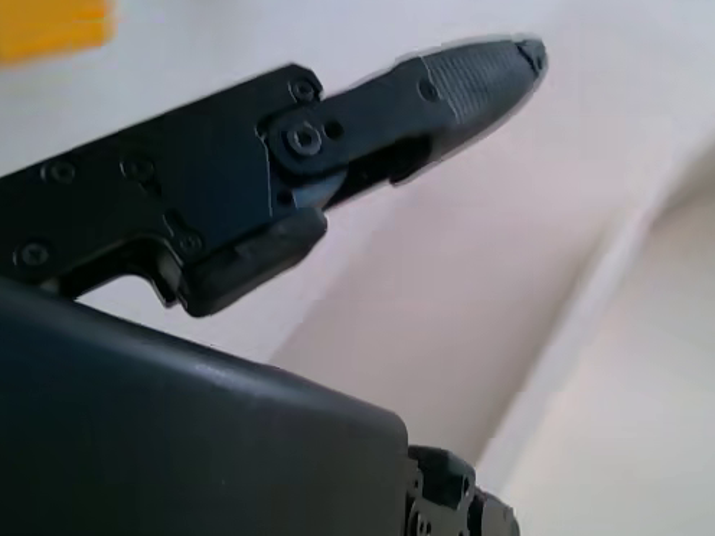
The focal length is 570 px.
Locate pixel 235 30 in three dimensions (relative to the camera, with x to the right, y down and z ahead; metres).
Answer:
(-0.075, -0.147, 0.352)

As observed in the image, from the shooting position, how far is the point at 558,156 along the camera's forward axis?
0.916 meters

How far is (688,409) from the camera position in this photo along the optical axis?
646mm

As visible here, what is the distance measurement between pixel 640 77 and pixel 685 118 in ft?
0.338

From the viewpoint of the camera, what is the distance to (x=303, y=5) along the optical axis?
0.397 meters

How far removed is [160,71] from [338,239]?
0.380 meters

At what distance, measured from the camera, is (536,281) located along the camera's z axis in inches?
33.56

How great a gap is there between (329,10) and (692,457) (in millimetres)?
598

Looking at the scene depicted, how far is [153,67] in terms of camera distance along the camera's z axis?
31.1cm

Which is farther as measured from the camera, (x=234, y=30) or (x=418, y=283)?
(x=418, y=283)

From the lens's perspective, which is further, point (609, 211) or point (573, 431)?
point (609, 211)

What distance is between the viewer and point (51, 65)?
0.857 feet

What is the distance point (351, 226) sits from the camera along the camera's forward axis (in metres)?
0.699

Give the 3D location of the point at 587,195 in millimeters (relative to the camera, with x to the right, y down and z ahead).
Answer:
(365, -115, 897)

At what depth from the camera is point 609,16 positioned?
1.010m

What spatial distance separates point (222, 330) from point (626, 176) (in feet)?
2.303

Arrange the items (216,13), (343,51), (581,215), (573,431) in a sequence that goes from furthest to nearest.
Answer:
(581,215) → (573,431) → (343,51) → (216,13)

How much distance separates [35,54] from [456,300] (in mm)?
693

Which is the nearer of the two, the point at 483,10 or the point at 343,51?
the point at 343,51

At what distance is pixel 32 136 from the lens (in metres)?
0.269

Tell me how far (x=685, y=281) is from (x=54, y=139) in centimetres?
73.4

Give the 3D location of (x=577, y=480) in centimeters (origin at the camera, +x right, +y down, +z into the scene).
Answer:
(24.2, 23.4, 61.5)

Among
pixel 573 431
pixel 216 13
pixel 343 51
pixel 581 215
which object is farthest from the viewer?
pixel 581 215
